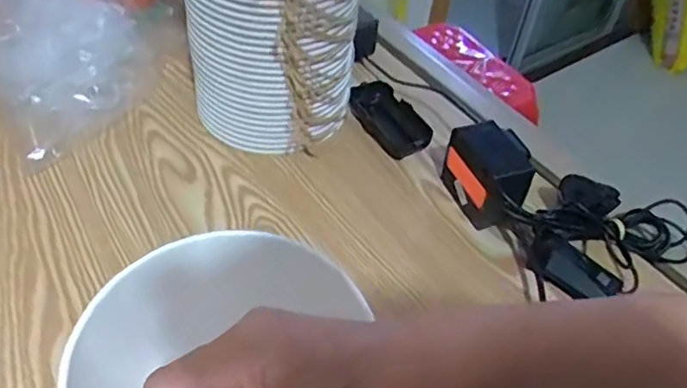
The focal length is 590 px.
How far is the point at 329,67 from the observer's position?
0.574 m

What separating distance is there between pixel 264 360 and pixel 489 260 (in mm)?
346

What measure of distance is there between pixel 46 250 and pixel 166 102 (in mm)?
225

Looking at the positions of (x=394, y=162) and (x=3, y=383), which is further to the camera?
(x=394, y=162)

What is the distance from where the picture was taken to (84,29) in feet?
2.153

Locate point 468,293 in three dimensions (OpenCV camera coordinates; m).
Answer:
(0.111, 0.088, 0.523)

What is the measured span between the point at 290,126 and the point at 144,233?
0.172m

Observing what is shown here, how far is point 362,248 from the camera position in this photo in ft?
1.800

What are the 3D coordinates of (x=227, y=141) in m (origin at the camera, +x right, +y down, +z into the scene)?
(-0.122, -0.055, 0.620)

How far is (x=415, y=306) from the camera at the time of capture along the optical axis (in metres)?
0.507

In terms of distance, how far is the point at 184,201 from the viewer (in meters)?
0.565

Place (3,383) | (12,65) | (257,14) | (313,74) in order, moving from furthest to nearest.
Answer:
1. (12,65)
2. (313,74)
3. (257,14)
4. (3,383)

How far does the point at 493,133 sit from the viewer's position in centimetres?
57.1

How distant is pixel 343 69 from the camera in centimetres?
60.4

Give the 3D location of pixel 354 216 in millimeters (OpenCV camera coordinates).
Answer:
(11, 22, 572)

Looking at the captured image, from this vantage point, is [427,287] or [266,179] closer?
[427,287]

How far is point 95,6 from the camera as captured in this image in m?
0.658

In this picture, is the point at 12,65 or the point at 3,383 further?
the point at 12,65

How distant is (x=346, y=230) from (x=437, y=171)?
130 millimetres

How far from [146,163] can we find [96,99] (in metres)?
0.093

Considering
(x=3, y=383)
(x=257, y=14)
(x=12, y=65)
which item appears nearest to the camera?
(x=3, y=383)

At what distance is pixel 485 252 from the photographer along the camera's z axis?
1.818ft

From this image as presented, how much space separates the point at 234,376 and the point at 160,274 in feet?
0.433
